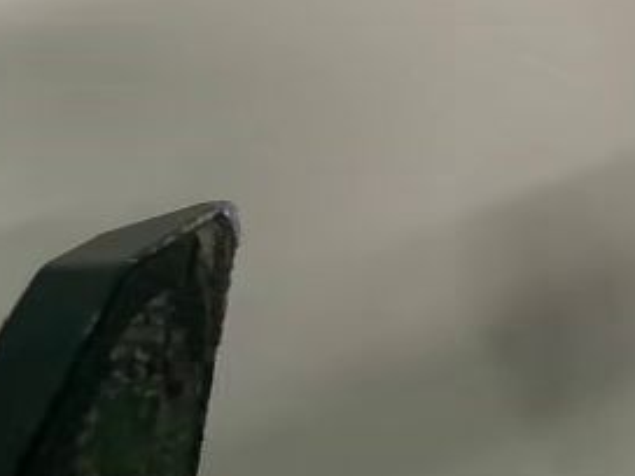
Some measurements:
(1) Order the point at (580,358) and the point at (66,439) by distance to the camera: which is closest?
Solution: the point at (66,439)
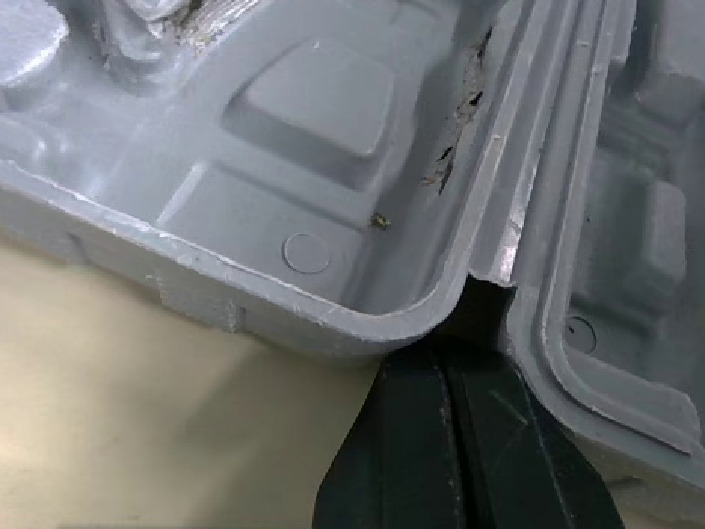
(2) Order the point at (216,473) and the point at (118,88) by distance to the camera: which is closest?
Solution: the point at (216,473)
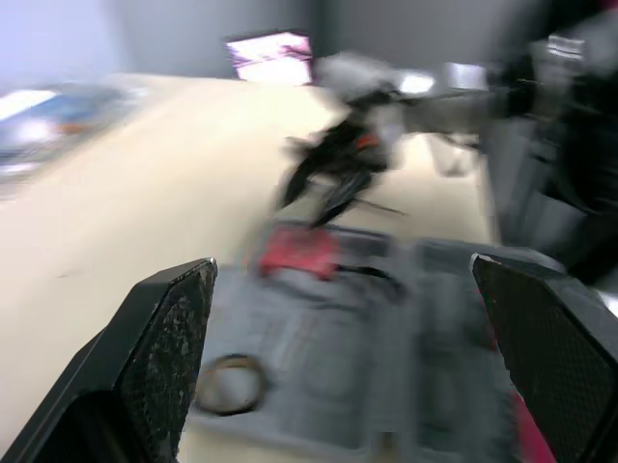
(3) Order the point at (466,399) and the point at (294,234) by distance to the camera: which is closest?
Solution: the point at (466,399)
